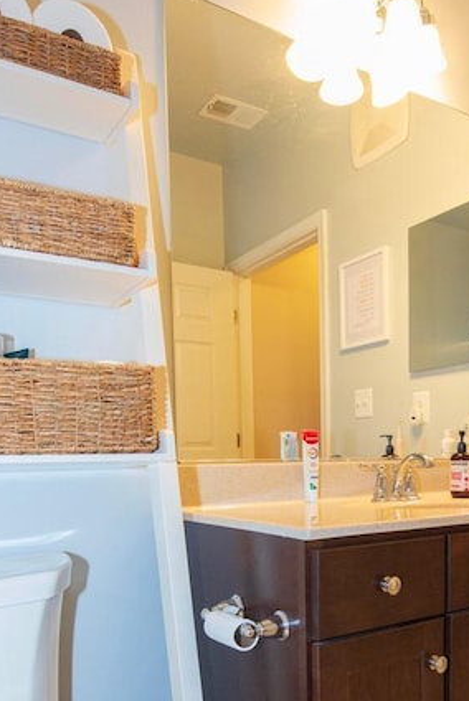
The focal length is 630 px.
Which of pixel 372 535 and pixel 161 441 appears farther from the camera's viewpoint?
pixel 161 441

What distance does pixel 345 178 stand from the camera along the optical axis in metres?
1.86

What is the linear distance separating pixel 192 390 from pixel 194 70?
0.72m

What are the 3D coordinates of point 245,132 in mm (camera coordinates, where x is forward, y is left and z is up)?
(1716, -40, 498)

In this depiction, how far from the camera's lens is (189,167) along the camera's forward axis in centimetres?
161

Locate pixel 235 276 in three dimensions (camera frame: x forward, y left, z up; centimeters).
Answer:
(165, -1, 16)

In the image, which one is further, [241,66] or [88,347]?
[241,66]

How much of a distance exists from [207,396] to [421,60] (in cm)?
112

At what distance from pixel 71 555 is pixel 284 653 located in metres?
0.54

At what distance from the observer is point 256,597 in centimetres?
105

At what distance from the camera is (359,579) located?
96 cm

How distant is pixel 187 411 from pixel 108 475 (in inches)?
9.8

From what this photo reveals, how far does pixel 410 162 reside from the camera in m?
1.99

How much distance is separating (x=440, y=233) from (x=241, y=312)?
771mm

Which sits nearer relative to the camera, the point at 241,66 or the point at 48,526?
the point at 48,526

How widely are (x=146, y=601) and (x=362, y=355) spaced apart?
2.92 ft

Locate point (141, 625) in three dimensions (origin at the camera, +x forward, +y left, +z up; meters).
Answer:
(1.33, 0.21, -0.61)

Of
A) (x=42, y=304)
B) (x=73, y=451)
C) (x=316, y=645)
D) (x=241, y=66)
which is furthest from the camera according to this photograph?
(x=241, y=66)

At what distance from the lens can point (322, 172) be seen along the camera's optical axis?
1.83 m

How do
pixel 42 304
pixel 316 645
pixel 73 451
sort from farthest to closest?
1. pixel 42 304
2. pixel 73 451
3. pixel 316 645

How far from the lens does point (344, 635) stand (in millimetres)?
933

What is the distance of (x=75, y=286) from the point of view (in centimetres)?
133

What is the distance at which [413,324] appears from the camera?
1.91m
